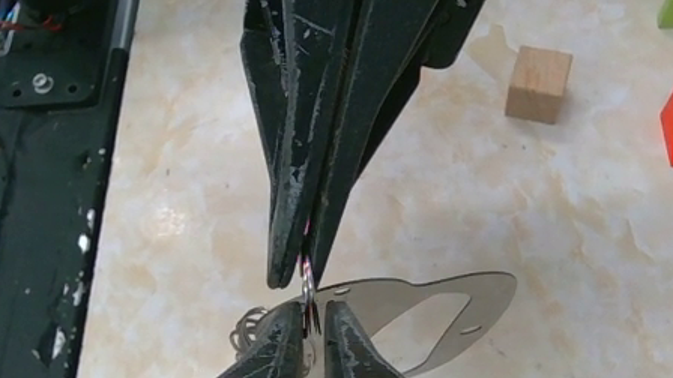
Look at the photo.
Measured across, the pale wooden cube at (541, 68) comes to 2.9 cm.
